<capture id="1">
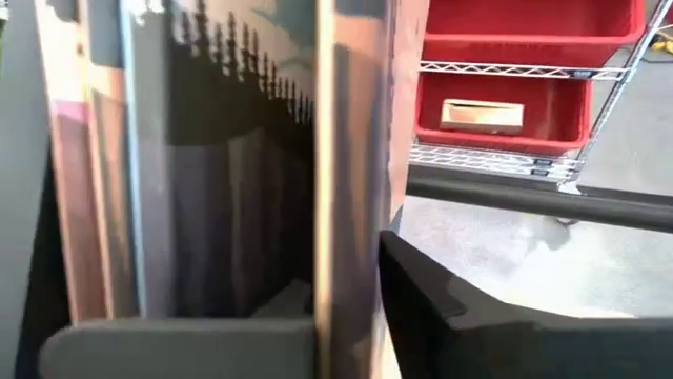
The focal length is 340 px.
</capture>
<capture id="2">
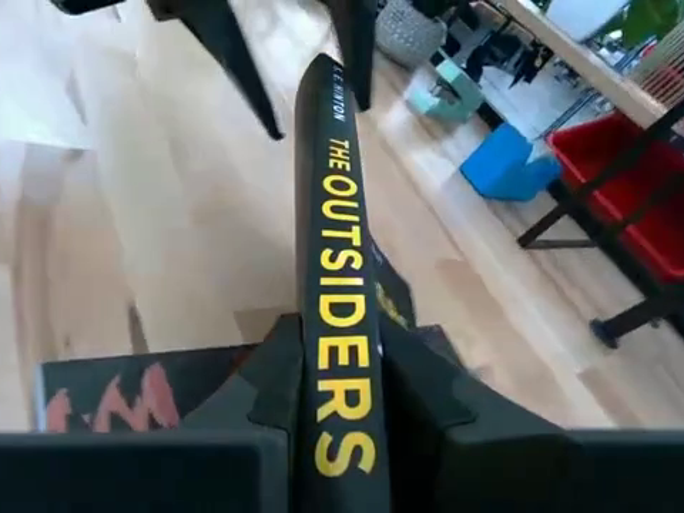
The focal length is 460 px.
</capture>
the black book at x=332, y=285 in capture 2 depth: 0.093 m
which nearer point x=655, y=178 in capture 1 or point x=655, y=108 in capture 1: Point x=655, y=178 in capture 1
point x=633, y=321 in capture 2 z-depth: 0.424 m
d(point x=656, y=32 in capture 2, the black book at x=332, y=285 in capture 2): 0.617 m
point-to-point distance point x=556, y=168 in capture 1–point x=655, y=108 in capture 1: 1.045 m
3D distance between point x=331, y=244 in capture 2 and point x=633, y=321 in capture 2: 0.414 m
